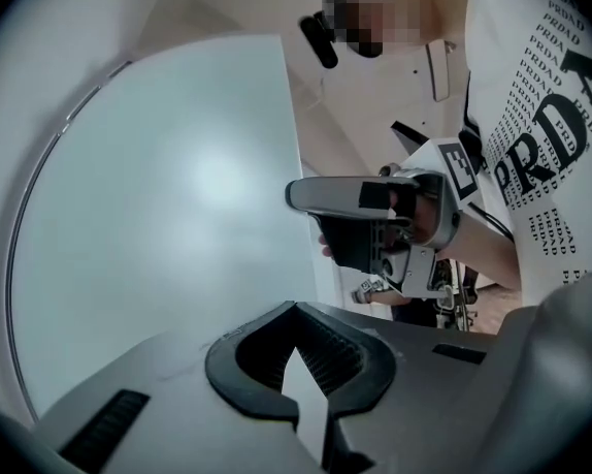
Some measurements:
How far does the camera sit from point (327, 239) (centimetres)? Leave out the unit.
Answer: 16.2
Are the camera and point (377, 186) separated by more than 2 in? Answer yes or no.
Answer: yes
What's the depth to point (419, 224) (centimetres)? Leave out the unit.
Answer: 11.0
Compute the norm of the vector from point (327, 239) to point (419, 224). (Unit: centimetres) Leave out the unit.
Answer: 8.7
